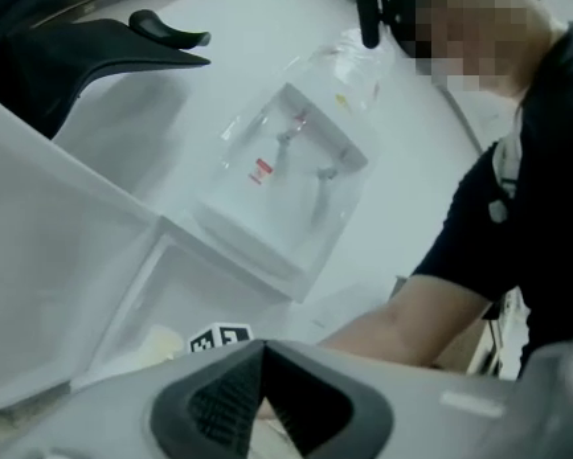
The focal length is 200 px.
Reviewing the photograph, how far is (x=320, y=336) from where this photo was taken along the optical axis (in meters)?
0.854

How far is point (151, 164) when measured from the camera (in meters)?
0.615

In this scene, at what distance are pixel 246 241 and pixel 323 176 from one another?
0.685 ft

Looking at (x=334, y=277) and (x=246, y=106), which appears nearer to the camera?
(x=246, y=106)

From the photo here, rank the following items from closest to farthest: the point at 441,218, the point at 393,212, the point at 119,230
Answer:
the point at 119,230 < the point at 393,212 < the point at 441,218

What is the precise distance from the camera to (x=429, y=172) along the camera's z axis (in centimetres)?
128.0

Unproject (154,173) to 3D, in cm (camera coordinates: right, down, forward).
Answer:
(-47.3, -21.2, 61.8)

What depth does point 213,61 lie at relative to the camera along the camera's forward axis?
2.392 ft

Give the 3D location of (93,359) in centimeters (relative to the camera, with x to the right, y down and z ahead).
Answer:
(-32.2, 22.1, 20.2)

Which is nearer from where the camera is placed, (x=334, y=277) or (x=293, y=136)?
(x=293, y=136)

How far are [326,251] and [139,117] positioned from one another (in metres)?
0.829

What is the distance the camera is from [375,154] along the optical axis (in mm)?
428

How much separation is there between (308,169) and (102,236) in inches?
13.76

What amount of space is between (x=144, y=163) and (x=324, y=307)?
0.951m

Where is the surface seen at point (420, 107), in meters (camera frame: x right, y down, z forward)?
(1.063, -0.950, 1.325)

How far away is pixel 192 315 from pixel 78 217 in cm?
40.0

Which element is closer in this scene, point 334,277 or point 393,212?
point 334,277

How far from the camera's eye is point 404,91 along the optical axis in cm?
125.2

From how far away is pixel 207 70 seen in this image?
2.345ft

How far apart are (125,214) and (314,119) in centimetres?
36.3

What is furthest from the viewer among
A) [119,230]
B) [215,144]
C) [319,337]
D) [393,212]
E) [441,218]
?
[441,218]

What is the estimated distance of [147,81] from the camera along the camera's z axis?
0.607m

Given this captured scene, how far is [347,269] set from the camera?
92.2 cm
